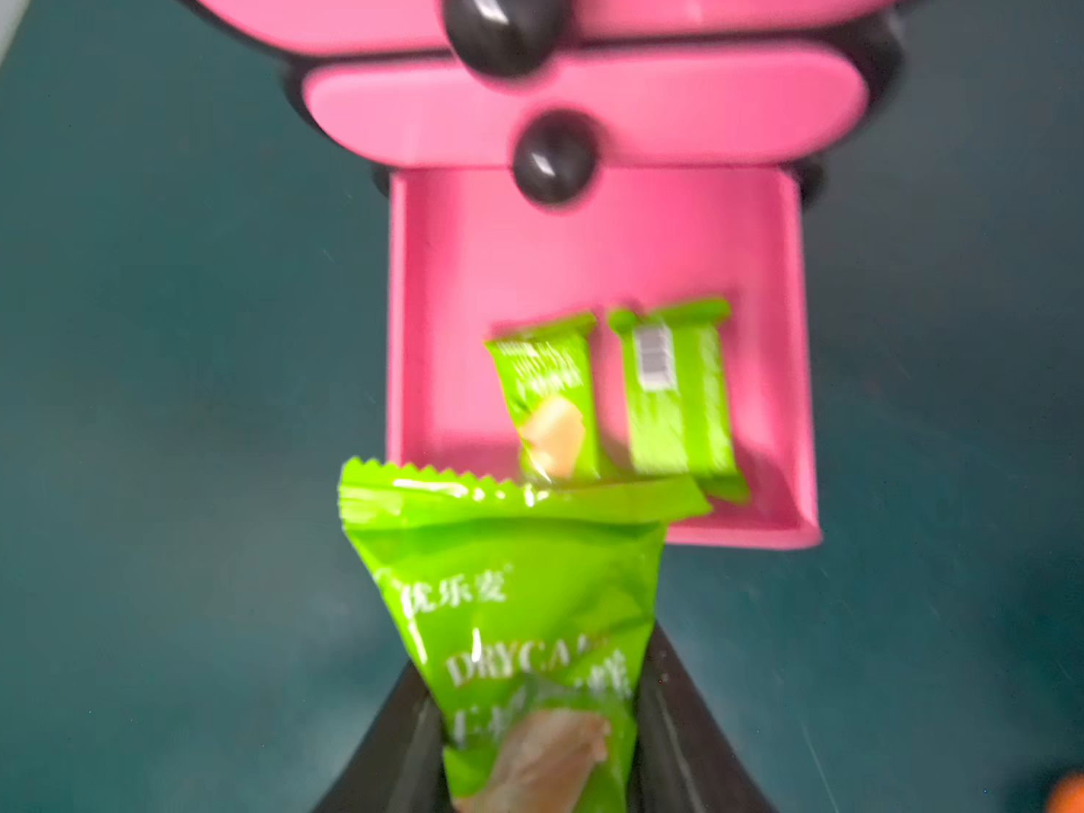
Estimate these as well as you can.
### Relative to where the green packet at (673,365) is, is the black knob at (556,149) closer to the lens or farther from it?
closer

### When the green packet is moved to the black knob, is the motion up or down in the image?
up

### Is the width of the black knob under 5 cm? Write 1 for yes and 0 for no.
1

